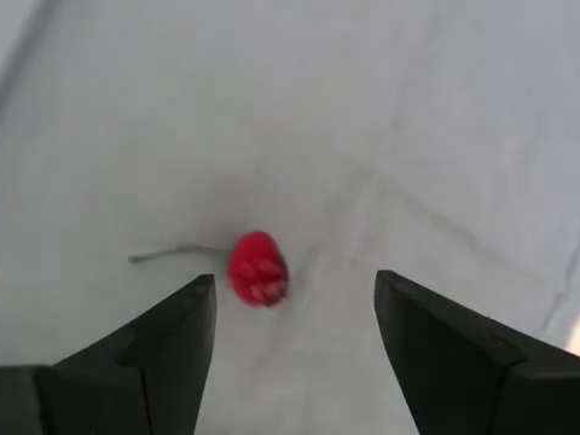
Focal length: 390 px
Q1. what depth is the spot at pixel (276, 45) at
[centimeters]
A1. ~13.2 centimeters

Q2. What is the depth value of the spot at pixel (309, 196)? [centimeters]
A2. ~13.8 centimeters

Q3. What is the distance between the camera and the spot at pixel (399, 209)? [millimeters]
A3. ~148 millimeters

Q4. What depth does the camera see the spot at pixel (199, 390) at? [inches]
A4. ~3.4 inches

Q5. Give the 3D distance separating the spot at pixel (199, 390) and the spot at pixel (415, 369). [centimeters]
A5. ~4.8 centimeters

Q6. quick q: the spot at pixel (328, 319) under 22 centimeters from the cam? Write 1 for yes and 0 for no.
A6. 1

